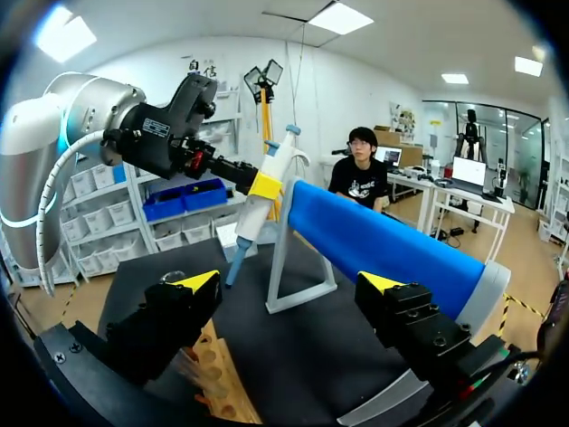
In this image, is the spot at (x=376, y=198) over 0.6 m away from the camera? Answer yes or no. yes
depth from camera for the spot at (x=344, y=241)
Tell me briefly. Estimated at 0.18 m.
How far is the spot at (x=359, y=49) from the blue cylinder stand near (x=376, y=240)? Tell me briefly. My estimate is 3.49 m.
